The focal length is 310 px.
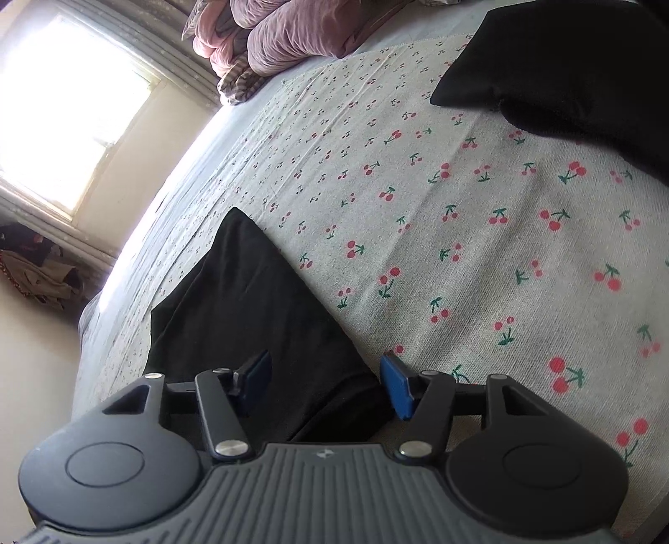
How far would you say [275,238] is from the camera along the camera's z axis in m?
0.28

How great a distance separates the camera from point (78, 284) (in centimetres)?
192.8

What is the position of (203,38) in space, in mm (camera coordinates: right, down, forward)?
(-426, -870, 781)

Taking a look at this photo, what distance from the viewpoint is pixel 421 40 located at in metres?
0.29

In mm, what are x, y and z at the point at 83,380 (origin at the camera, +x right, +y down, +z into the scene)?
(-961, 371, 937)

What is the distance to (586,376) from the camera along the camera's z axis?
3.19 inches

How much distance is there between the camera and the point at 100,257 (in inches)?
80.49

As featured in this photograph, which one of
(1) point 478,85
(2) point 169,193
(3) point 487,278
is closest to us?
(3) point 487,278

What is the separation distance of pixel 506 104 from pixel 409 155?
8.4cm

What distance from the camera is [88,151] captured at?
1.82 metres

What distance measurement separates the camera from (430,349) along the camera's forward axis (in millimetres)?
139

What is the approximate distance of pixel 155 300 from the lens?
1.834 feet

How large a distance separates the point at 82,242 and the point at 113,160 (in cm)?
69.6

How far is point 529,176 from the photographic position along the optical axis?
0.14 meters

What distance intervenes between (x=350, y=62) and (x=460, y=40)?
0.21 meters

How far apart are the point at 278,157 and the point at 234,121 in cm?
60.3

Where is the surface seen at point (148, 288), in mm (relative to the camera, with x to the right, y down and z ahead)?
(-406, 4, 643)

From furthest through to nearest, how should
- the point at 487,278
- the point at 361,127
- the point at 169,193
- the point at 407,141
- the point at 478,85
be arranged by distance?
the point at 169,193, the point at 361,127, the point at 407,141, the point at 478,85, the point at 487,278

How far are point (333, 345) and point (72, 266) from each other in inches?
100.94

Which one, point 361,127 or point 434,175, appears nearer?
point 434,175

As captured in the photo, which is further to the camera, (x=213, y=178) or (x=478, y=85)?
(x=213, y=178)

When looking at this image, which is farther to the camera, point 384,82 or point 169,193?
point 169,193

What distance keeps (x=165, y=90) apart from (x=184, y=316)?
7.935 ft
